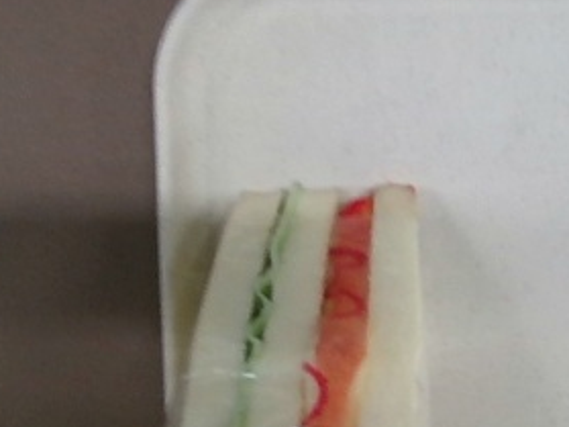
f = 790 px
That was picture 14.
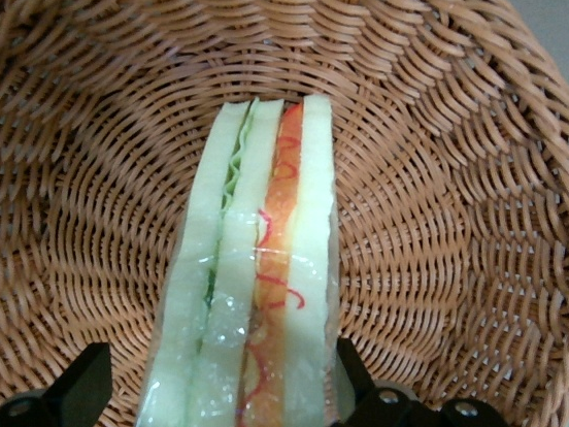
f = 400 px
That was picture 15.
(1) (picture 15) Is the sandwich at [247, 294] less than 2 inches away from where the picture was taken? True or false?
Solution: false
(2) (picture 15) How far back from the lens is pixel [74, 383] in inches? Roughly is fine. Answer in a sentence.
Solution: I'd estimate 5 inches.
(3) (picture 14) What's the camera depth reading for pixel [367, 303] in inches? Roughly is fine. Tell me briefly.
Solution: Roughly 7 inches from the viewpoint.
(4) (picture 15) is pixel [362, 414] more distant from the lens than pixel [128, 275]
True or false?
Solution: false
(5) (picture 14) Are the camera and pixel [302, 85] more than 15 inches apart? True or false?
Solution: false
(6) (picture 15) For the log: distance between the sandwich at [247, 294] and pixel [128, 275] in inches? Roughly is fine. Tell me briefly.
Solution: About 4 inches.
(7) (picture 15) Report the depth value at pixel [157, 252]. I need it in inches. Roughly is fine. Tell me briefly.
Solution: Estimated at 8 inches.
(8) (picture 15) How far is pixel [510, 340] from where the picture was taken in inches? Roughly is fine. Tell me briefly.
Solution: Roughly 7 inches.
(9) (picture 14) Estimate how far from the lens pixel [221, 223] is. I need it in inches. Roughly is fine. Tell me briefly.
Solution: Estimated at 9 inches.
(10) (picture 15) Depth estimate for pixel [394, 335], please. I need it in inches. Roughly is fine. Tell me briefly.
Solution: 8 inches, roughly.
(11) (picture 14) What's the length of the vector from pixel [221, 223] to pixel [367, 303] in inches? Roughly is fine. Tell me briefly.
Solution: Around 2 inches.
